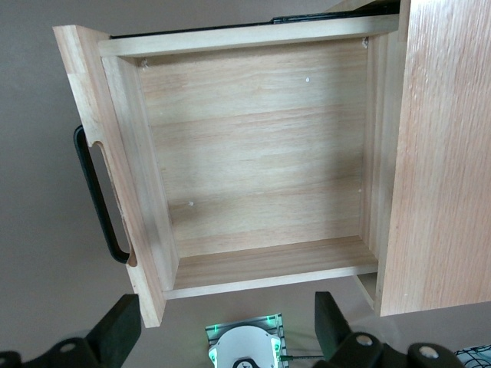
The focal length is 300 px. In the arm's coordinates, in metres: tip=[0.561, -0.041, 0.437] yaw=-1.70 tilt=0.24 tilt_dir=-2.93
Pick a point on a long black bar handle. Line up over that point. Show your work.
Long black bar handle: pixel (118, 254)
Where the gripper would land: (221, 161)
Offset right in the picture ≈ -0.126 m
Offset up in the picture ≈ -0.094 m
Picture right, in the arm's axes = (cos(yaw), sin(yaw)) = (cos(-1.70), sin(-1.70)) = (-0.129, -0.992)
Picture up, in the arm's axes = (-sin(yaw), cos(yaw)) = (0.992, -0.129)
Move = offset right * picture right + offset up * picture up = -0.126 * (-0.129, -0.992) + (-0.094) * (0.992, -0.129) = (-0.077, 0.137) m
Target = tip + move = (0.561, -0.041) + (-0.077, 0.137) = (0.484, 0.096) m
Length of the move = sqrt((-0.077)^2 + 0.137^2) = 0.157 m
Lined up before the move (within 0.02 m)? 0.157 >= 0.02, so no
